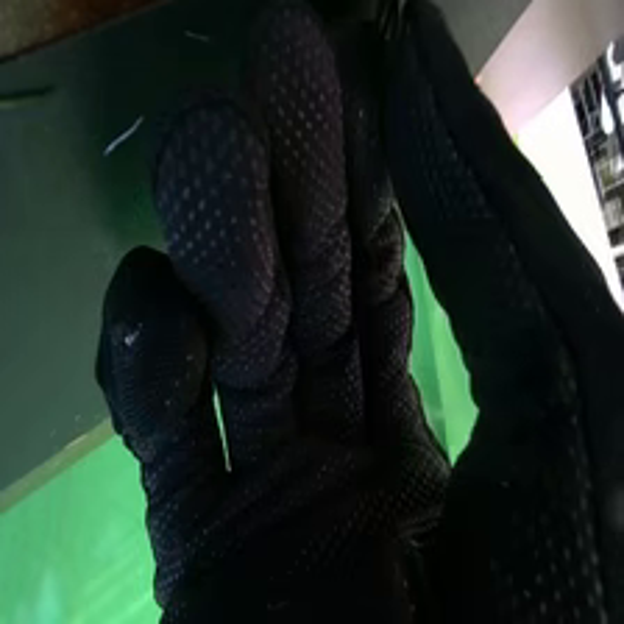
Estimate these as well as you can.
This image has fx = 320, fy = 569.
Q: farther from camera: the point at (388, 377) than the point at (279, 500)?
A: yes
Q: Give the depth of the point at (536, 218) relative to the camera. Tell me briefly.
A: 6.1 cm from the camera.
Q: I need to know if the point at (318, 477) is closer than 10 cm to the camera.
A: yes
